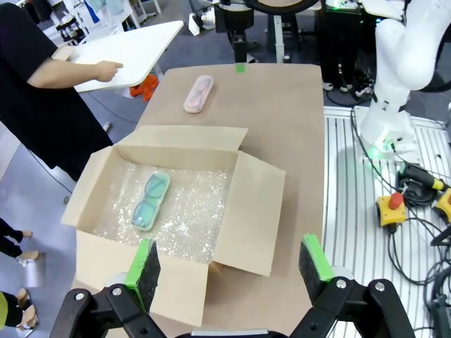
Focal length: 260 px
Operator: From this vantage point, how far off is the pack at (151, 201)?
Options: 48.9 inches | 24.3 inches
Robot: 24.3 inches
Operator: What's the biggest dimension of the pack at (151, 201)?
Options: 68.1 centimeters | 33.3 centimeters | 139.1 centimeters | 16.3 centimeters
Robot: 16.3 centimeters
